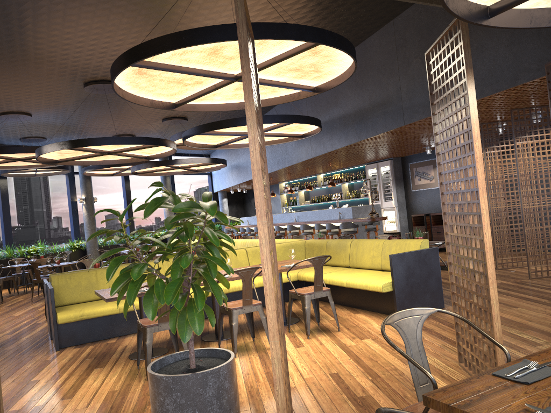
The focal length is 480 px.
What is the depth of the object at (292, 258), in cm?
625.8
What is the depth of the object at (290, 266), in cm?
609.5
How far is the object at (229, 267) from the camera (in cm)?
582.9
